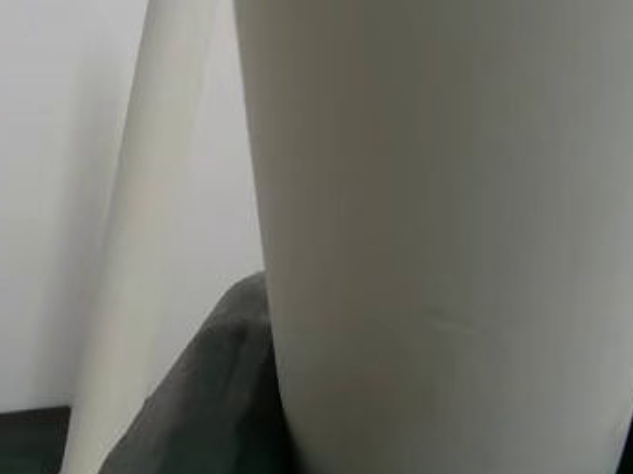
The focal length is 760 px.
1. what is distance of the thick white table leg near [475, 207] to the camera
approx. 0.053 m
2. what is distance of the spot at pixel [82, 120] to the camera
approx. 0.446 m
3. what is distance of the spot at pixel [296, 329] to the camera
approx. 0.062 m
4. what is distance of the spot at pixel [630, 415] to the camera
approx. 0.062 m
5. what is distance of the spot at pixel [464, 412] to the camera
approx. 0.057 m
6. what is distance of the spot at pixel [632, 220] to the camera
approx. 0.054 m
